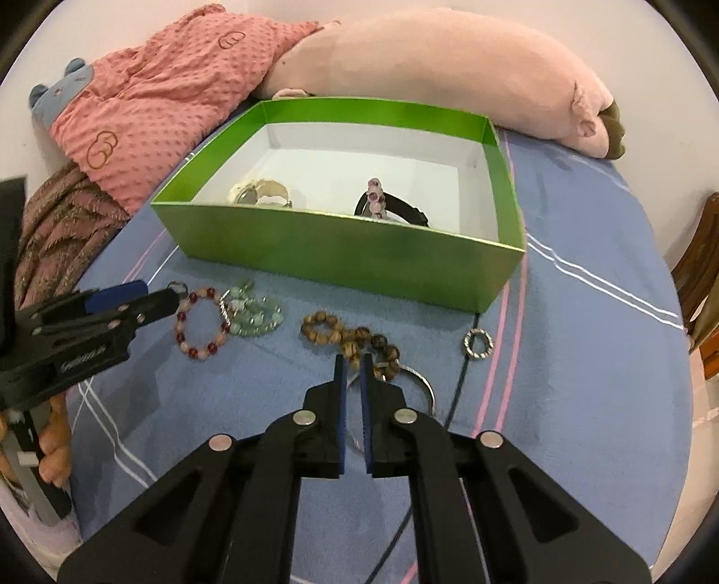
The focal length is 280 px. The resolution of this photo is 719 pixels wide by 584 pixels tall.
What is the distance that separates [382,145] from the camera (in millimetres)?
293

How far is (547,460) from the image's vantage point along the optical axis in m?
0.13

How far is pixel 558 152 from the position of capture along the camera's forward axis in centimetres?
34.2

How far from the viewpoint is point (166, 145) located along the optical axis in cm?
29.0

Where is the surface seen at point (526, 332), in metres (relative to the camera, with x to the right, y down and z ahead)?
(0.129, 0.030, 0.179)

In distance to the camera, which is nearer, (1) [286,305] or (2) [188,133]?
(1) [286,305]

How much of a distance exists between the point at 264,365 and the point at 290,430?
4.57 inches

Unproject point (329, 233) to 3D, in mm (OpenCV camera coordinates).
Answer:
(-15, -35, 159)

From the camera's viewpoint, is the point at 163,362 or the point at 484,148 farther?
the point at 484,148

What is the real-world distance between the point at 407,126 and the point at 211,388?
314 mm

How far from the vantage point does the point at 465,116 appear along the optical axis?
0.23 metres

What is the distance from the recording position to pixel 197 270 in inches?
8.81

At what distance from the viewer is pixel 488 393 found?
6.25 inches

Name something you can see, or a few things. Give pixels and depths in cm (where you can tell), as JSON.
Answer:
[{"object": "brown wooden bead string", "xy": [351, 335]}, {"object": "silver bangle", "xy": [425, 382]}, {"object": "dark cord", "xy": [459, 389]}, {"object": "green box", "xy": [342, 256], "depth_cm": 17.5}]

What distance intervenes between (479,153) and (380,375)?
25.8 centimetres

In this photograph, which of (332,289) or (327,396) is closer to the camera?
(327,396)

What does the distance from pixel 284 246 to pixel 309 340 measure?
66 millimetres

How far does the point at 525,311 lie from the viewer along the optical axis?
0.19 m
